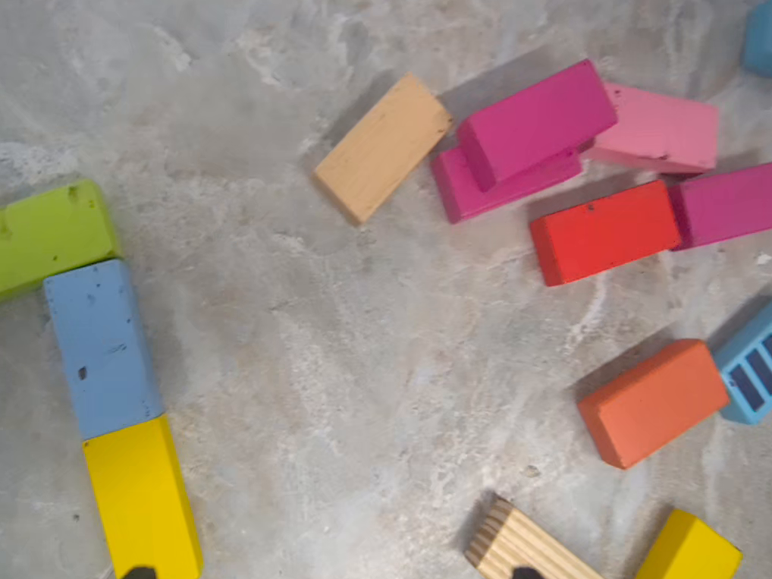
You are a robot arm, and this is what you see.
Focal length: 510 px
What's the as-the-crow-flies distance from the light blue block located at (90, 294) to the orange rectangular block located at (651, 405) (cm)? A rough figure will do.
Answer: About 24 cm.
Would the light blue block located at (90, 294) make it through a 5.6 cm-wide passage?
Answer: Yep
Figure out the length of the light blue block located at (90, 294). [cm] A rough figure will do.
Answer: About 6 cm.
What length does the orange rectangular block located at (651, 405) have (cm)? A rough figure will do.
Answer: 6 cm end to end.
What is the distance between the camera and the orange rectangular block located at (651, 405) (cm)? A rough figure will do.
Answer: Roughly 22 cm.
